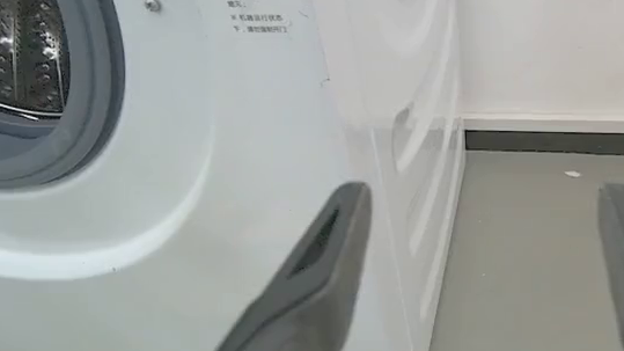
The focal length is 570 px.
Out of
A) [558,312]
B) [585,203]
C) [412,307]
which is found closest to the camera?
[412,307]

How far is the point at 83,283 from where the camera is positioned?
531 mm

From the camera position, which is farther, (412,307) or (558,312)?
(558,312)

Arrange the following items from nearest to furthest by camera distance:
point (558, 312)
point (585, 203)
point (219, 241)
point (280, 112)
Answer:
point (280, 112), point (219, 241), point (558, 312), point (585, 203)

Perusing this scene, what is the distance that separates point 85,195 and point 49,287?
4.29 inches

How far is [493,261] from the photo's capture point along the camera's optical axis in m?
0.74

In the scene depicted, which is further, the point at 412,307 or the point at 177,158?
the point at 412,307

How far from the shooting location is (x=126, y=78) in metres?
0.41

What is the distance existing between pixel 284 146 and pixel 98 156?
0.16 m

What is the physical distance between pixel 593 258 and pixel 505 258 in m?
0.12

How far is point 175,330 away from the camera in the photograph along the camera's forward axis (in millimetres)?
542

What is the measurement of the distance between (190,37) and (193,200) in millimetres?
117

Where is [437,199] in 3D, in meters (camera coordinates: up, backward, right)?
(-0.029, -0.666, 0.144)

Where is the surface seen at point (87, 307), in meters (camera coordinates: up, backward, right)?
(-0.113, -0.556, -0.186)

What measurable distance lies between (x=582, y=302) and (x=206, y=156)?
1.615 feet

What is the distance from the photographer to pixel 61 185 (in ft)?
1.63

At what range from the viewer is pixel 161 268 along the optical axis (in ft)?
1.59

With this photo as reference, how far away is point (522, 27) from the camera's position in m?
0.78

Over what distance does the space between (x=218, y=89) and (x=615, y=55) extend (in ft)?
2.05

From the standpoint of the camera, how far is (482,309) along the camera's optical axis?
682mm

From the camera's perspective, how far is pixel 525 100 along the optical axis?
840 mm

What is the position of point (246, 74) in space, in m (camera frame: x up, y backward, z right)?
(0.057, -0.344, -0.036)

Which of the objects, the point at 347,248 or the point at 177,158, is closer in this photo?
the point at 347,248
